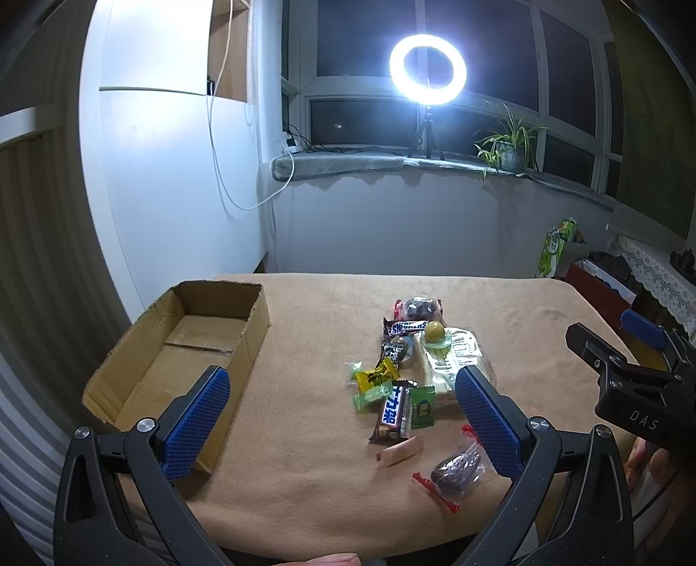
* **the pale stick seen at (400, 450) observed depth (centimeters):** 20.9
* **point (242, 475) observed depth (centimeters):** 19.4
* **point (568, 359) observed depth (centimeters):** 29.4
* **point (343, 171) observed depth (centimeters):** 78.1
* **point (246, 233) observed depth (centimeters):** 72.4
* **point (343, 469) observed depth (centimeters):** 20.7
